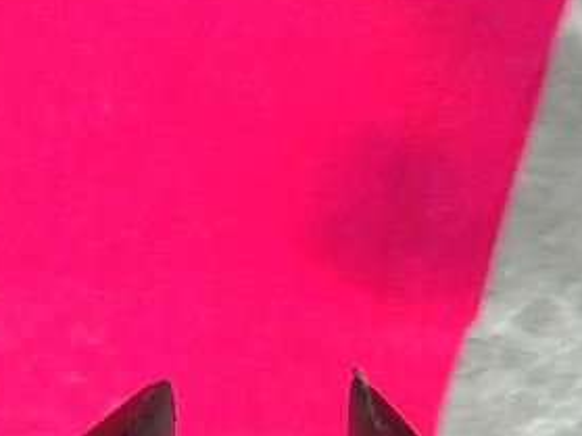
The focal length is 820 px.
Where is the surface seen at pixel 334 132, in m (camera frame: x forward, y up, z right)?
(0.186, 0.019, 0.010)

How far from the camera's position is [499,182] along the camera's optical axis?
19.9 cm

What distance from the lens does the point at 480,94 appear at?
0.616 ft

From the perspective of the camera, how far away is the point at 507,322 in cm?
22.1

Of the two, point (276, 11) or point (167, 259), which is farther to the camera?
point (167, 259)

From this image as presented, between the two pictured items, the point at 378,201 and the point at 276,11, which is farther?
the point at 378,201

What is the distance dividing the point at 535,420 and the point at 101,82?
0.159m

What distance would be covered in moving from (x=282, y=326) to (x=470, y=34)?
83 mm

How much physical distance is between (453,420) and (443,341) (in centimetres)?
3.1

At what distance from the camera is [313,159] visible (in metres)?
0.188

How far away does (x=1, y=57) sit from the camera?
0.166 m

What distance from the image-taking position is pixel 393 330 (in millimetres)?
215

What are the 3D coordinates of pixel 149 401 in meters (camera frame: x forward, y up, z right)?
(0.133, -0.030, -0.023)

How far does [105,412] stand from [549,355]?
0.124 meters

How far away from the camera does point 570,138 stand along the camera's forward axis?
198 millimetres

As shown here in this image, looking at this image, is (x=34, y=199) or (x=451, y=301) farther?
(x=451, y=301)

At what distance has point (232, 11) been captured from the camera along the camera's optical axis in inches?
6.67
